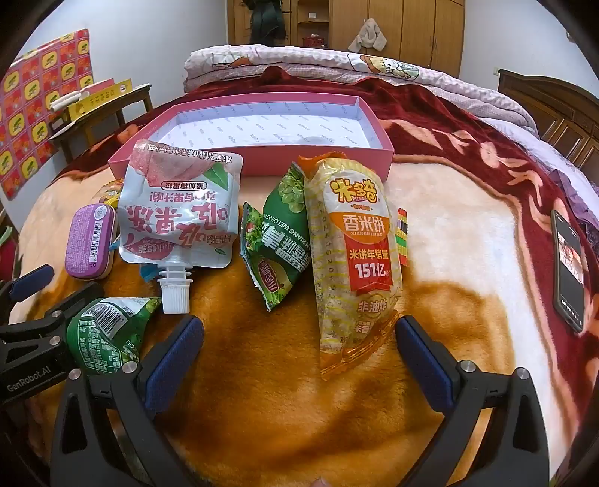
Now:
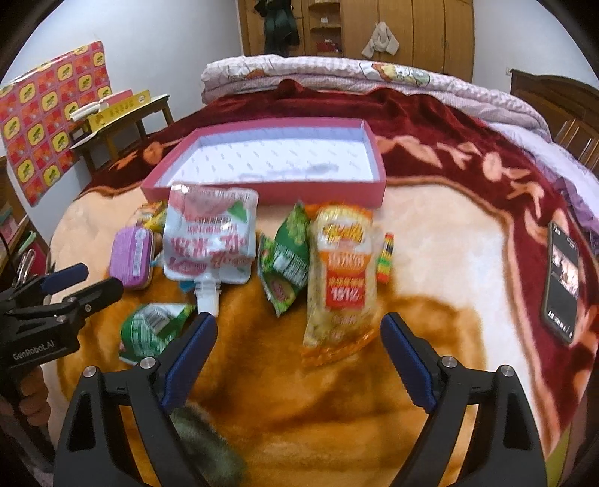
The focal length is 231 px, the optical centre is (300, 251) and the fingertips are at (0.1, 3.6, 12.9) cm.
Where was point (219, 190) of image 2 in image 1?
[194, 151]
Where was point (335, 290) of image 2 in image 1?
[359, 264]
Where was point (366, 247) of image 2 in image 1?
[383, 209]
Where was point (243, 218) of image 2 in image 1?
[223, 185]
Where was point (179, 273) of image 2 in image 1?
[139, 255]
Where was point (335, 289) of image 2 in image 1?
[358, 263]
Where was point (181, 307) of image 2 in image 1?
[143, 302]
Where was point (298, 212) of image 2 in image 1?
[293, 175]
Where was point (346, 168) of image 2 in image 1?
[342, 142]
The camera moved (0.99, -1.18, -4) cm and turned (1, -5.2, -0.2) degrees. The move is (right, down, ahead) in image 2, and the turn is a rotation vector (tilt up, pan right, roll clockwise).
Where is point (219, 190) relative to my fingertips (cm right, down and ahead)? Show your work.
Same point in image 1: (194, 151)
Lens distortion: too large to triangulate
Estimated depth ≈ 16.1 cm
Right of the camera ≈ -6.0 cm
Down from the camera ≈ -4.6 cm
From the fingertips = (right, down, depth) - fingertips = (-6.0, -4.6, 16.1) - (0.1, 3.6, 12.9) = (-6.1, -8.2, 3.2) cm
Between the fingers? no
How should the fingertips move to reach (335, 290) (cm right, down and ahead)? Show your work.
Same point in image 1: (359, 264)
Lens distortion: small
With the camera's turn undone = (359, 264) rotated by (-1, 5.2, 0.2) degrees = (382, 269)
Disparity in x = 382 - 335 = 47 px
Pixels from centre = 382 - 300 = 82 px
Depth = (focal length · move right - pixels from centre · move ahead) / disparity = (231 · 0.99 - 82 · (-4)) / 47 = (228.69 - (-328)) / 47 = 556.69 / 47 = 11.8 cm
Right of the camera = (x - centre x) · depth / focal length = (335 - 300) · 11.8 / 231 = 1.8 cm
Down from the camera = (y - centre y) · depth / focal length = (290 - 251) · 11.8 / 231 = 2.0 cm
From the fingertips = (right, down, depth) - fingertips = (1.8, 2.0, 11.8) - (0.1, 3.6, 12.9) = (1.7, -1.6, -1.1) cm
Between the fingers? no
